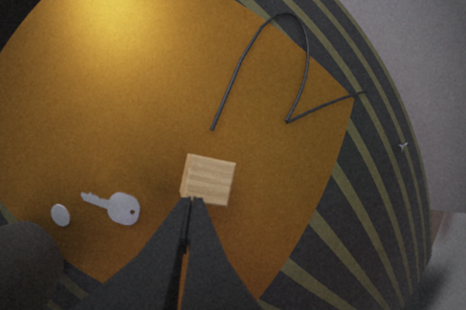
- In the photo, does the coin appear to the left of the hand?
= yes
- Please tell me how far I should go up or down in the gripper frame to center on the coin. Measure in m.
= down 0.026
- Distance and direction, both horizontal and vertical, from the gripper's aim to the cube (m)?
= right 0.009 / up 0.010
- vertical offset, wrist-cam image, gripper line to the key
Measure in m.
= down 0.017
